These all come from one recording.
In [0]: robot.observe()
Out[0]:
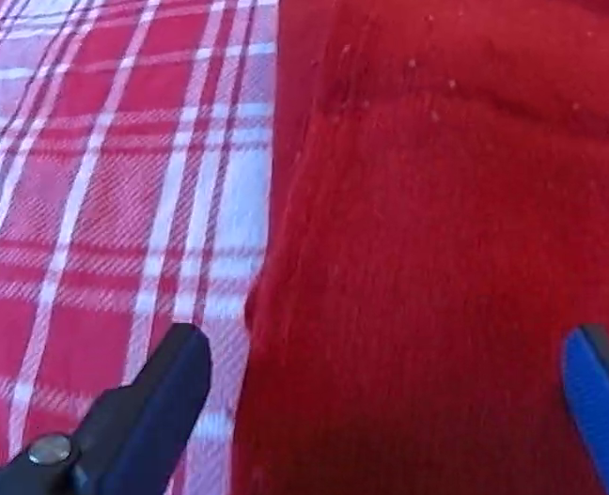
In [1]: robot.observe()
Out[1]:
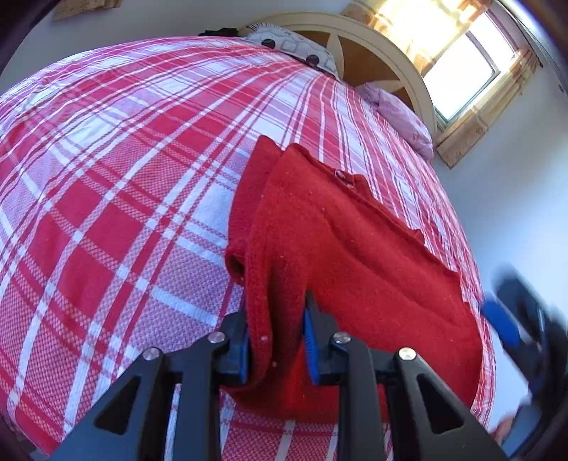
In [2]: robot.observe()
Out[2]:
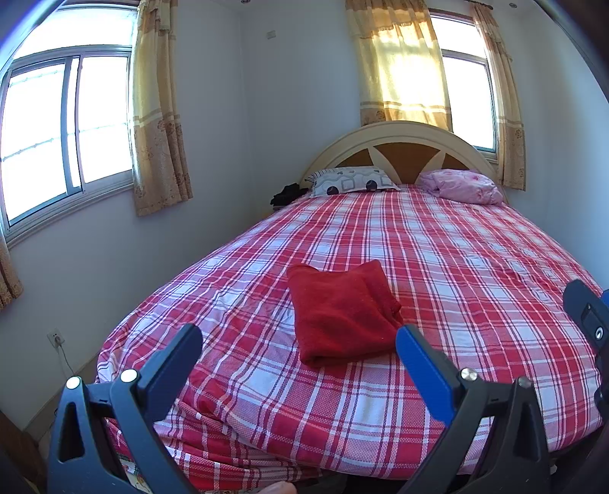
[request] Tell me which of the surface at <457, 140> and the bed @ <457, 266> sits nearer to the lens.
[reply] The bed @ <457, 266>.
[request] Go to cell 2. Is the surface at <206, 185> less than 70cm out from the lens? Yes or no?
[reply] No.
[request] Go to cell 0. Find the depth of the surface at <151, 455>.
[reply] Roughly 8.7cm.
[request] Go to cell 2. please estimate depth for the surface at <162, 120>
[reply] Roughly 100.6cm.
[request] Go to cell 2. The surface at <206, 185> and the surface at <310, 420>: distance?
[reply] Roughly 169.0cm.
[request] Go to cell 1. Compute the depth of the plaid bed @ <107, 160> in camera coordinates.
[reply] Roughly 12.4cm.
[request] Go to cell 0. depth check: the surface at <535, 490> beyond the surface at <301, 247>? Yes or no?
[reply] No.
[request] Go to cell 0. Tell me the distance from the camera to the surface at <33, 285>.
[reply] Roughly 19.4cm.
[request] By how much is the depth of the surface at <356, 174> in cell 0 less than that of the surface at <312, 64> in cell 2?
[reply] 140.8cm.
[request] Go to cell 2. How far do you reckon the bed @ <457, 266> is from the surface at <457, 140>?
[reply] Roughly 154.4cm.
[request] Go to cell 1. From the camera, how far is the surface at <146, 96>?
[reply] Roughly 18.2cm.
